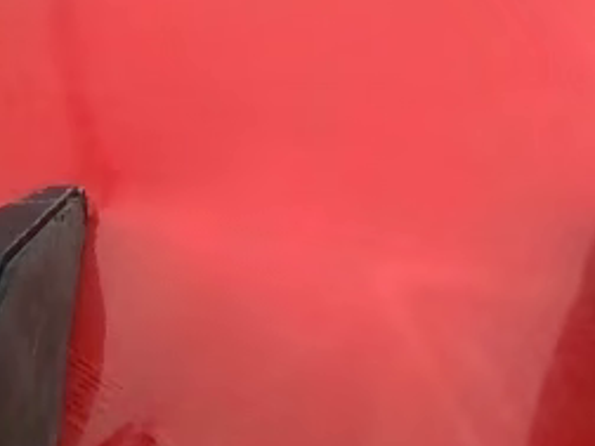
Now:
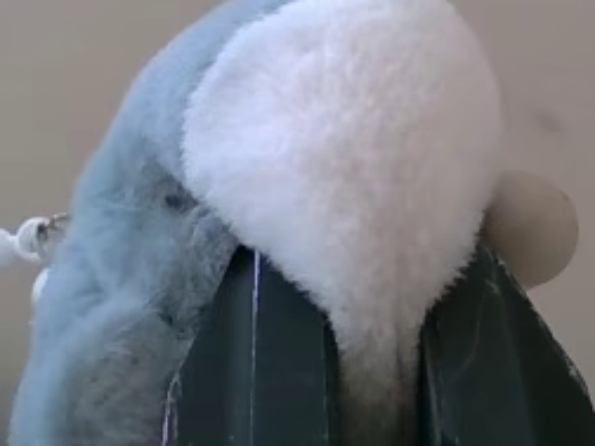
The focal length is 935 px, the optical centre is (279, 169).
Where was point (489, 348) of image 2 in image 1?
on the gripper
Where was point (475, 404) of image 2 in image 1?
on the gripper
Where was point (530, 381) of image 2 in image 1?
on the gripper
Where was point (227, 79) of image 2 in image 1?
out of view
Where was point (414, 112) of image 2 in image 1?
out of view
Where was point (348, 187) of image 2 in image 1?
out of view
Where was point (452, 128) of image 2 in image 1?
out of view
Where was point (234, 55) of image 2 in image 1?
out of view
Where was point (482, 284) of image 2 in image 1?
on the gripper
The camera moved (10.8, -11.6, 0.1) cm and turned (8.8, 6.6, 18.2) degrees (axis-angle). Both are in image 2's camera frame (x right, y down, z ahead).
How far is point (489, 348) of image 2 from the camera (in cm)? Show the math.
In image 1: it moves with the camera, so can't triangulate
Estimated depth ~ 8.9 cm
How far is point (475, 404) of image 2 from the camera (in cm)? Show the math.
In image 1: it moves with the camera, so can't triangulate
Estimated depth ~ 8.3 cm
